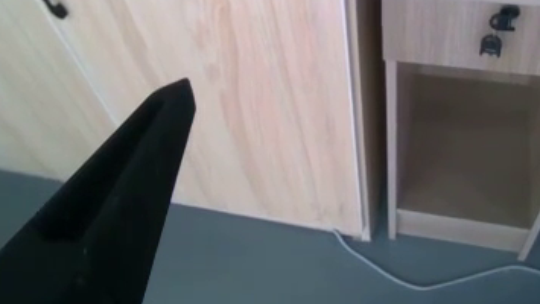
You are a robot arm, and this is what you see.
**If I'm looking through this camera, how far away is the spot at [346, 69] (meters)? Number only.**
0.635

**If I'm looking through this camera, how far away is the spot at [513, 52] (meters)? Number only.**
0.549

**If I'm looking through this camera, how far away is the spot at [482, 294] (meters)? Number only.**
0.960

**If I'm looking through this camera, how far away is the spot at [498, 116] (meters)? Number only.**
1.024

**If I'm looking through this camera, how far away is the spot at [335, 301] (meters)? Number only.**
1.006

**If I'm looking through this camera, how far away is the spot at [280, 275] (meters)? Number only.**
1.051

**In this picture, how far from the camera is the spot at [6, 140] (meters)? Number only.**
1.106

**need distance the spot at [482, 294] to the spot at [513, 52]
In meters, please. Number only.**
0.586

